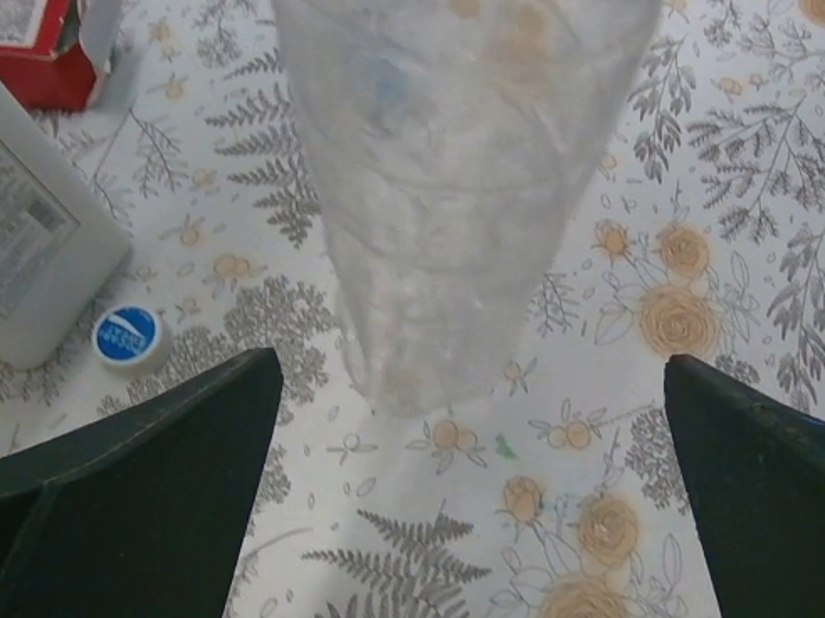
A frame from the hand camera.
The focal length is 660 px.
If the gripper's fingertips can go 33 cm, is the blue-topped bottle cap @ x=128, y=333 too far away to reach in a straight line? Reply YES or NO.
NO
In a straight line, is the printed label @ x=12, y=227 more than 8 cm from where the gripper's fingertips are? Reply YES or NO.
YES
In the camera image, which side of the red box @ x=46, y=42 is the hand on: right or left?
Right
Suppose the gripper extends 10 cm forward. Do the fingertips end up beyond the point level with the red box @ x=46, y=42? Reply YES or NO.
NO
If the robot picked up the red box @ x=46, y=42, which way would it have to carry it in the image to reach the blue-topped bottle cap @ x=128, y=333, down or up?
Down
